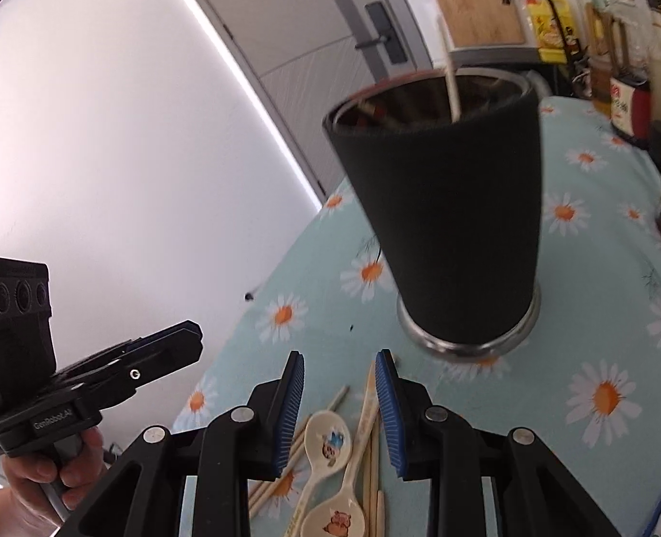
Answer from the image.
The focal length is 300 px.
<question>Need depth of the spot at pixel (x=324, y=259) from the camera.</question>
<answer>12.8 inches</answer>
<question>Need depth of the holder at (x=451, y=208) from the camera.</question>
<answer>4.2 inches</answer>
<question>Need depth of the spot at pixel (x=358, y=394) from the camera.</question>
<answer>8.0 inches</answer>
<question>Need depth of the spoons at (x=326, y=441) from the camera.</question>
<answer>7.2 inches</answer>
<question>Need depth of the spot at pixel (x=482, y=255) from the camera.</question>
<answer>4.8 inches</answer>
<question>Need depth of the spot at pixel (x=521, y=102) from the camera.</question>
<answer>3.1 inches</answer>
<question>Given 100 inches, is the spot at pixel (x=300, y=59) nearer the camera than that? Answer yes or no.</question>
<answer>yes</answer>
